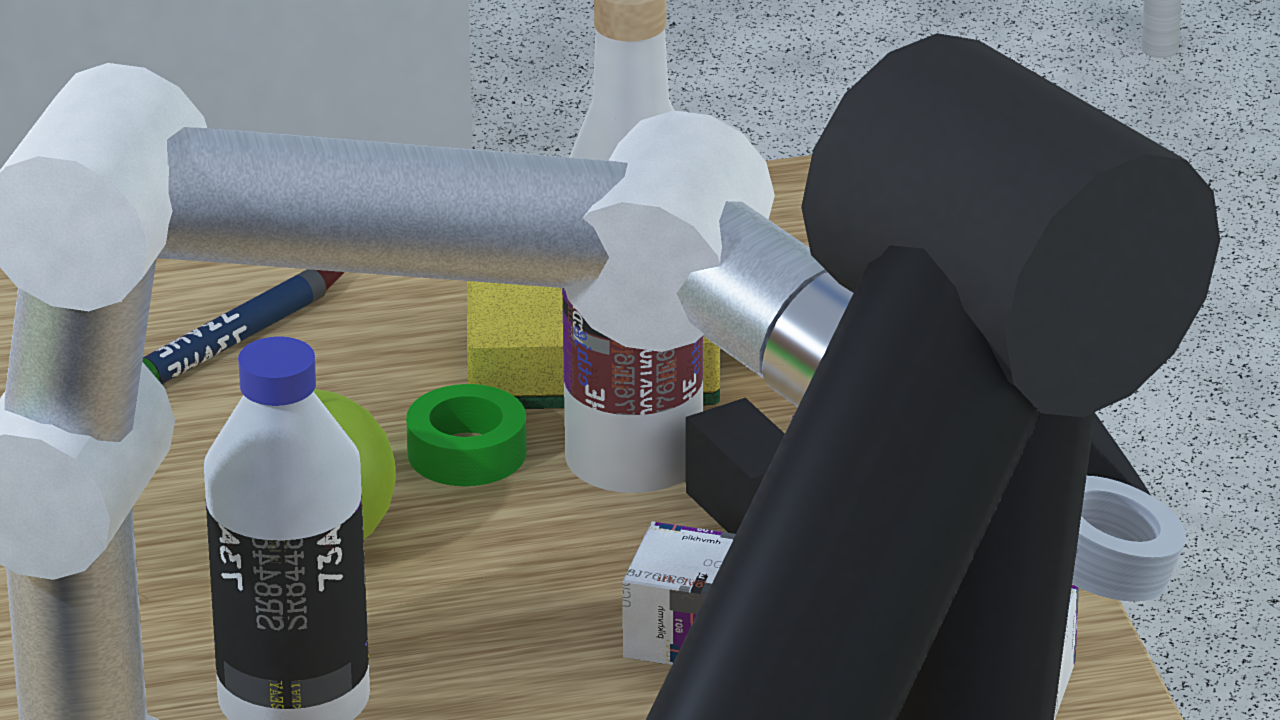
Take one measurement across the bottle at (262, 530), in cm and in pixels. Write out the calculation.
Real size ~ 6.1 cm
Opposite edges: (208, 533), (362, 525)
Apparent size = sqrt((362 - 208)**2 + (533 - 525)**2) = 154 px
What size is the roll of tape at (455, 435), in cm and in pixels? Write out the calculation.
Real size ~ 5.1 cm
Opposite edges: (407, 435), (525, 435)
Apparent size = 525 - 407 = 118 px
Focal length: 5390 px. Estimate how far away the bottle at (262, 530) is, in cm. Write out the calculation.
Distance = focal length * real size / apparent size = 5390 * 6.1 / 154 = 213.5 cm
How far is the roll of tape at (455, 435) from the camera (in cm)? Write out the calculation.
Distance = focal length * real size / apparent size = 5390 * 5.1 / 118 = 233.0 cm
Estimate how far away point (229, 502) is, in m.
2.118
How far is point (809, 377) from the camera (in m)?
1.950
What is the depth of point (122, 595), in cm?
204.2
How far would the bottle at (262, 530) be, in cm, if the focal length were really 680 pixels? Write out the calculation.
Distance = focal length * real size / apparent size = 680 * 6.1 / 154 = 26.9 cm
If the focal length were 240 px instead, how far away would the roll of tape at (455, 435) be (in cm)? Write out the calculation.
Distance = focal length * real size / apparent size = 240 * 5.1 / 118 = 10.4 cm
